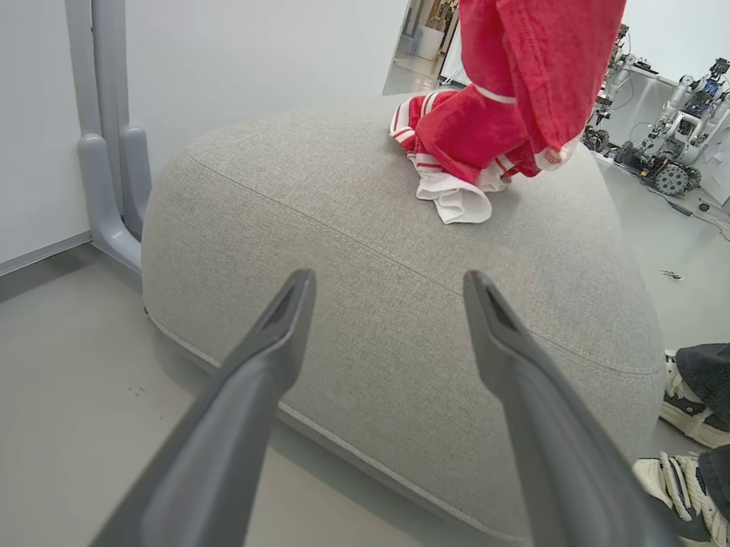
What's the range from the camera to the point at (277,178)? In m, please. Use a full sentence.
Seen from the camera, the point at (277,178) lies at a depth of 0.353 metres.
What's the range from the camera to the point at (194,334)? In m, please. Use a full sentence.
Seen from the camera, the point at (194,334) lies at a depth of 0.423 metres.
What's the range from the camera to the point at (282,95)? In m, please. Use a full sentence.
Seen from the camera, the point at (282,95) lies at a depth of 0.847 metres.
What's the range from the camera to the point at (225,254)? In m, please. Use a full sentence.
Seen from the camera, the point at (225,254) lies at a depth of 0.352 metres.
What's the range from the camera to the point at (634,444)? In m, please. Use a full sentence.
Seen from the camera, the point at (634,444) lies at a depth of 0.291 metres.
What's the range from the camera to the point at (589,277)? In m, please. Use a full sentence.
Seen from the camera, the point at (589,277) lies at a depth of 0.332 metres.
